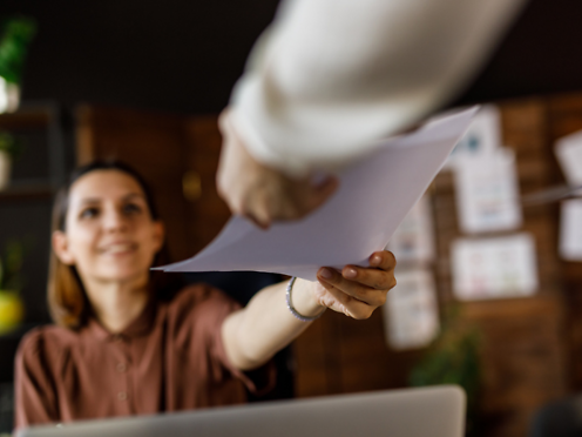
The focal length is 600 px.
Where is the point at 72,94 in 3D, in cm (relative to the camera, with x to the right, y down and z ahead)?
(-140, -79, 385)

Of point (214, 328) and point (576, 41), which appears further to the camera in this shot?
point (576, 41)

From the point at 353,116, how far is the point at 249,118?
0.08 m

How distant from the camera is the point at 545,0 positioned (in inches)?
148

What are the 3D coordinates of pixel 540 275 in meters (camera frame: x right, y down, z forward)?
(1.49, 0.34, 3.51)

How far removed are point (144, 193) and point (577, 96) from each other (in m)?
2.96

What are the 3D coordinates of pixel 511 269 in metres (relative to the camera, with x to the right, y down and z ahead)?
(1.32, 0.31, 3.52)

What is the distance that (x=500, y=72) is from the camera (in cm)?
385

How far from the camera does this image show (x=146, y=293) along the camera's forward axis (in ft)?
4.97

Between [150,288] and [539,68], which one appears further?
[539,68]

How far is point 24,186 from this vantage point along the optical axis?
3.31 m

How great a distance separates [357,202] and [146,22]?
3.68 meters

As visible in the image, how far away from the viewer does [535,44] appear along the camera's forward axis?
3787 millimetres

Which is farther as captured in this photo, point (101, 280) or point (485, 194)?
point (485, 194)

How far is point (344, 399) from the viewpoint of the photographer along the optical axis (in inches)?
32.0

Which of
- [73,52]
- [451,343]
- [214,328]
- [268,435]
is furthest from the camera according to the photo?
[73,52]

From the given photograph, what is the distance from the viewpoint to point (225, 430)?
2.56 feet

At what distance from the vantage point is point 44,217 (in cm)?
376

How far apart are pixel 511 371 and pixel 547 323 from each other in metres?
0.36

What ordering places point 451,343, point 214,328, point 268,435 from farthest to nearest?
point 451,343 → point 214,328 → point 268,435

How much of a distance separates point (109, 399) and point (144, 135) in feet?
7.30

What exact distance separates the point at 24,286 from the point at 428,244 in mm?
2473

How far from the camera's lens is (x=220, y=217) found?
141 inches
